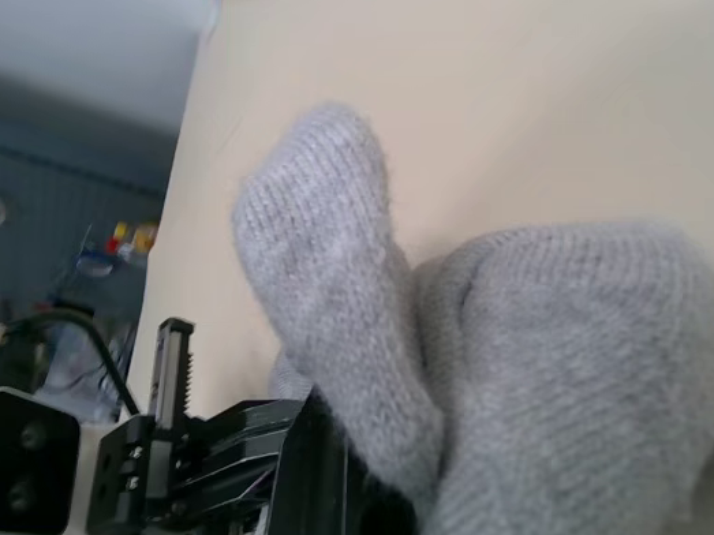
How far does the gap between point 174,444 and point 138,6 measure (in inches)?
35.60

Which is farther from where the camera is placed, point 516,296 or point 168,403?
point 168,403

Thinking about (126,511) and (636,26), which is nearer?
(636,26)

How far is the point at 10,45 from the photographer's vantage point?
38.05 inches

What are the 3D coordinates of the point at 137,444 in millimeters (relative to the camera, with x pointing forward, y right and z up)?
(178, -72, -58)

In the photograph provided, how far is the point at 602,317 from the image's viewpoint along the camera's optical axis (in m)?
0.07

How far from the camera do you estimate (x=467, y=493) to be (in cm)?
6.9

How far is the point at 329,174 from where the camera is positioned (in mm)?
69

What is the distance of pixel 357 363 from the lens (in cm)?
6.2

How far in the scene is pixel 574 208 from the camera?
0.11m

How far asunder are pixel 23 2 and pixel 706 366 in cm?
110.3

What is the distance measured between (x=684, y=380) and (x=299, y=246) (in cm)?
5.8

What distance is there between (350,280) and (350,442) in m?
0.02

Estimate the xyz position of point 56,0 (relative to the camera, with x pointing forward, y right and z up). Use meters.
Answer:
(0.879, -0.492, 0.437)

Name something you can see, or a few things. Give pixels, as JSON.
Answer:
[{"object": "grey cloth", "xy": [539, 388]}]

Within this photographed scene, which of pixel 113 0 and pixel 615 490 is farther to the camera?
pixel 113 0

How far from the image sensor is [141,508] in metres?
0.17

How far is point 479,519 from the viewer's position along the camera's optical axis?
0.225 feet
